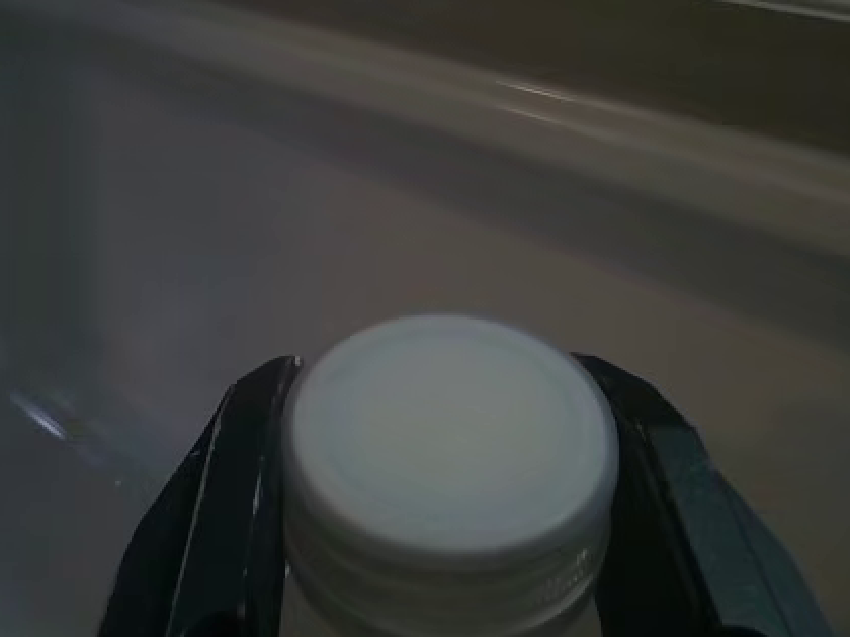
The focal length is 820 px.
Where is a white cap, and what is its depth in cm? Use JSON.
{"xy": [448, 437], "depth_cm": 8.3}
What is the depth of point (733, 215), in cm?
14.1
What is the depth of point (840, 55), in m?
0.124
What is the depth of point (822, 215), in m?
0.131
